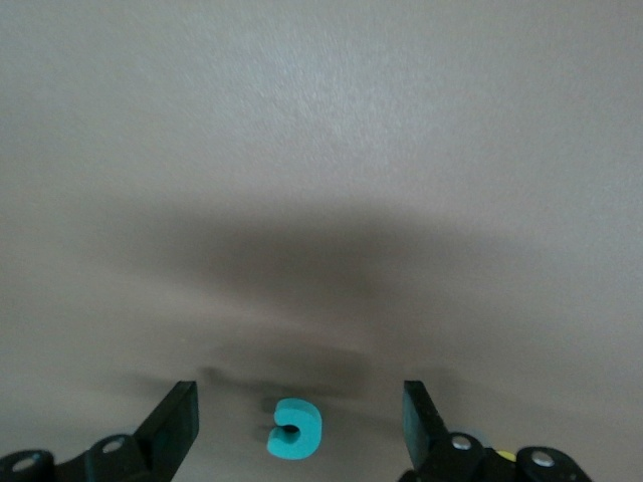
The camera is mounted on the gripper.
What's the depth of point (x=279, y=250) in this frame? 15.5 cm from the camera.
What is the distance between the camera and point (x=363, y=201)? It's roughly 15.2 cm from the lens.
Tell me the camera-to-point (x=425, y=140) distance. It's roughly 14.7 cm from the lens.
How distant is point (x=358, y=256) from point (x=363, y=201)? My estimate is 2.2 cm.
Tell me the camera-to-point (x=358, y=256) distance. About 15.6 cm from the camera.
